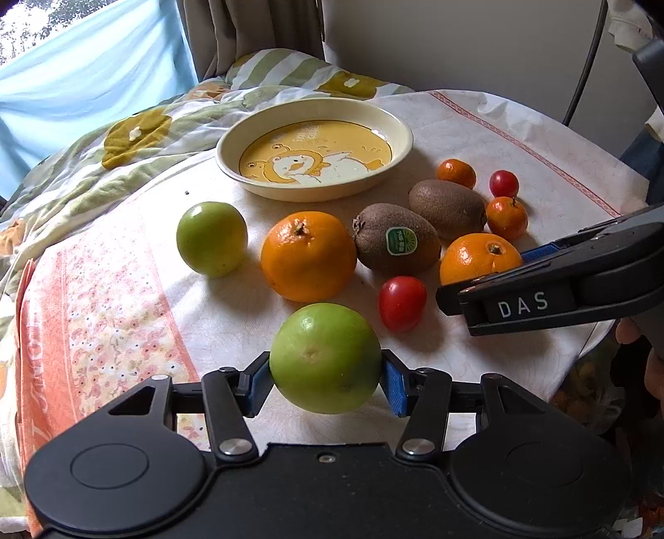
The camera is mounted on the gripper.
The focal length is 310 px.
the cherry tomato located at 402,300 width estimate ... 2.9 centimeters
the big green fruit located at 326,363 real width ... 4.6 centimeters
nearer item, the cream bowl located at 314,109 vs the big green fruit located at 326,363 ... the big green fruit
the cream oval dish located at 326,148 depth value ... 31.3 centimeters
